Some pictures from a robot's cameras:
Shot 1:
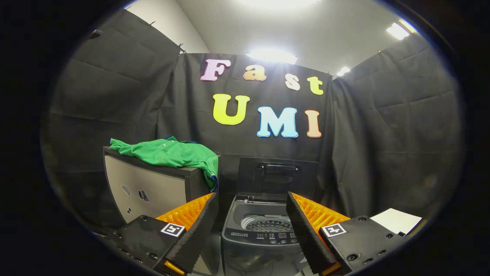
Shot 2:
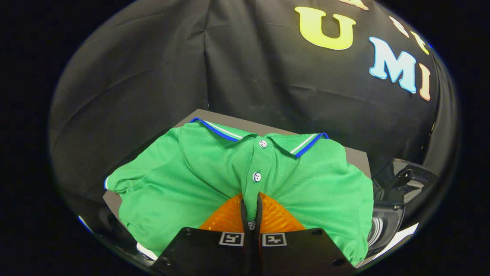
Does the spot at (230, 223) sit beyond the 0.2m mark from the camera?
no
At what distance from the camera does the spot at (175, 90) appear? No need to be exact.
0.6m
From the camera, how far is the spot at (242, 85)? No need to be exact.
0.7m
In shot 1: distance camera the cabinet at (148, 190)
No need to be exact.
0.3m
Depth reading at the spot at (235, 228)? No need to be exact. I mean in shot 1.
0.4m
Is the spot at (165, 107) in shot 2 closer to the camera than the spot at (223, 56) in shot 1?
yes
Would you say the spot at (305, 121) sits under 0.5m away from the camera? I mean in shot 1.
no
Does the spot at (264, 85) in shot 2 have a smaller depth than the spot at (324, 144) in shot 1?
yes
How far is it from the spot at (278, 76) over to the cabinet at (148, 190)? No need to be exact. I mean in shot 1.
1.5m
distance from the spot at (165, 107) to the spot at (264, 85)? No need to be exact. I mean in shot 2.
0.5m
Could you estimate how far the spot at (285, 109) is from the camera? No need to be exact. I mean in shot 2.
0.8m
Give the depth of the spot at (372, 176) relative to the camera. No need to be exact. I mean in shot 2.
0.8m
